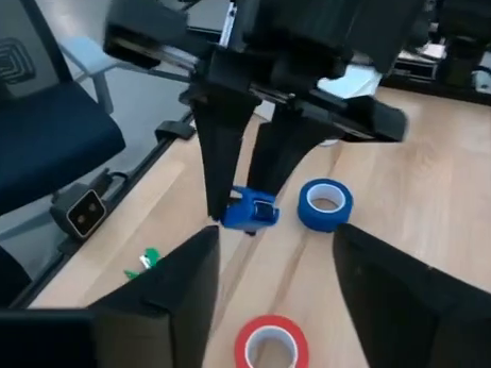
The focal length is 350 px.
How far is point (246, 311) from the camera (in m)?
0.328
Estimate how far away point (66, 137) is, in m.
1.004
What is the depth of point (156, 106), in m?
2.010
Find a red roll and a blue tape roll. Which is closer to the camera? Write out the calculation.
Red roll: at (275, 327), depth ≈ 29.2 cm
Blue tape roll: at (320, 219), depth ≈ 37.4 cm
Compare the depths: 29.2 < 37.4
Answer: red roll
